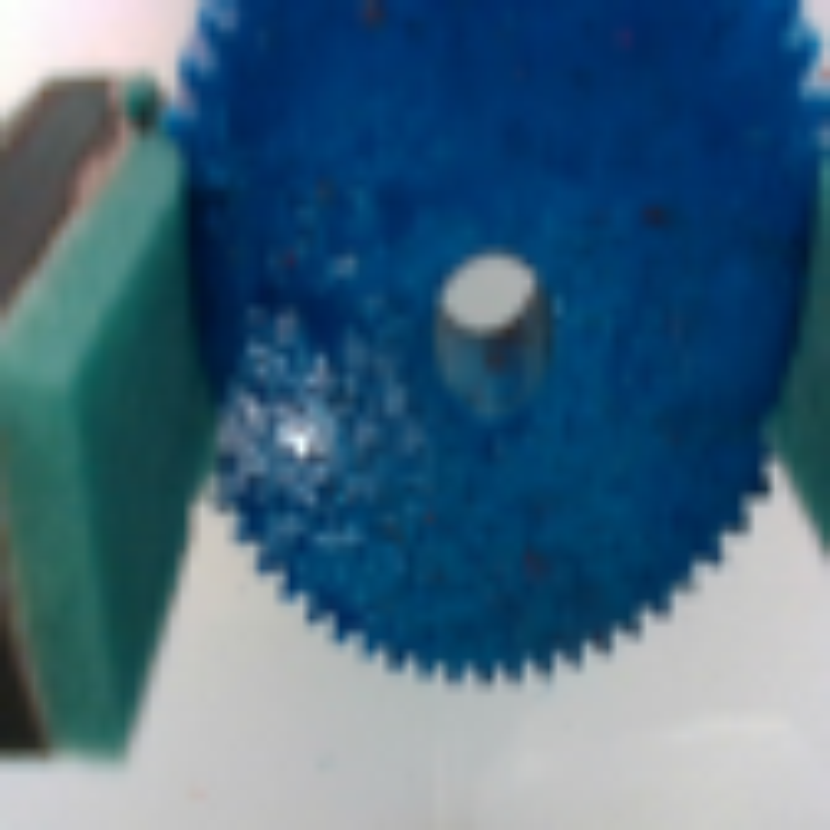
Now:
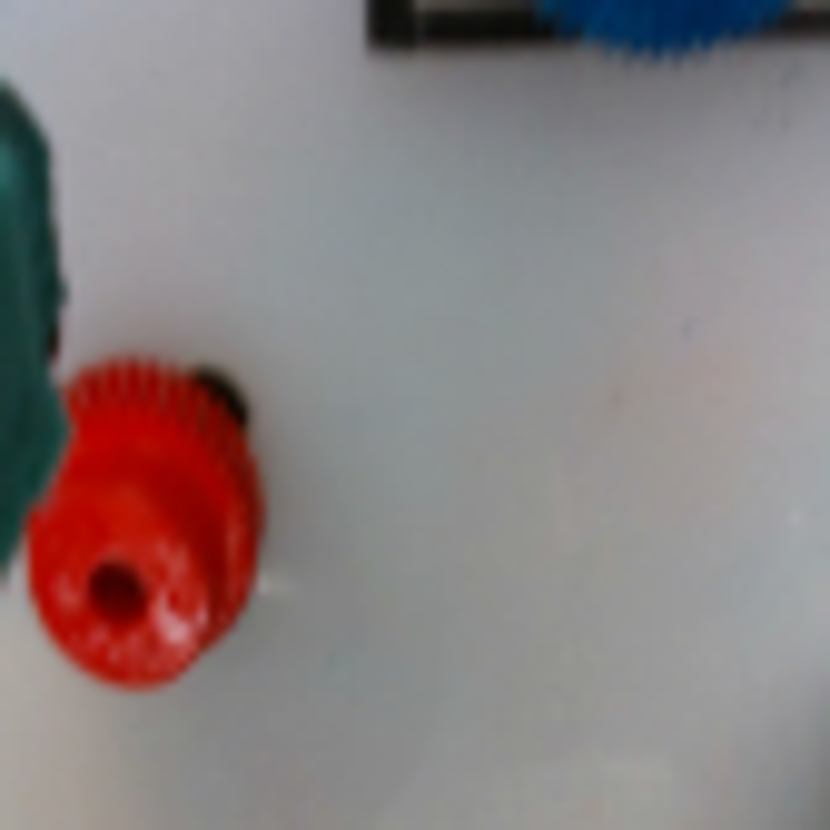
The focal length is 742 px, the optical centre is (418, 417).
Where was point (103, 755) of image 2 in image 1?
out of view
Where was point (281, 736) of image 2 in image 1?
out of view
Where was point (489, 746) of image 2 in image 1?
out of view
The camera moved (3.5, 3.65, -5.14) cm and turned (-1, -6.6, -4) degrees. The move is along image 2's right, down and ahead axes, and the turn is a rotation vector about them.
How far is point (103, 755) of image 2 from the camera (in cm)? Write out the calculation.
In image 1: out of view, so can't triangulate
Depth ≈ 39.1 cm
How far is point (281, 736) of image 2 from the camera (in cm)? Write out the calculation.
In image 1: out of view, so can't triangulate
Depth ≈ 39.5 cm
